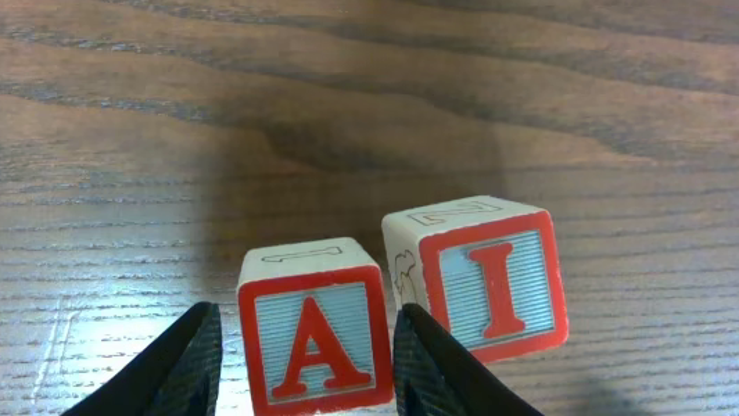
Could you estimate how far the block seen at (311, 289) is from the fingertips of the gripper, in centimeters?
around 1.1 cm

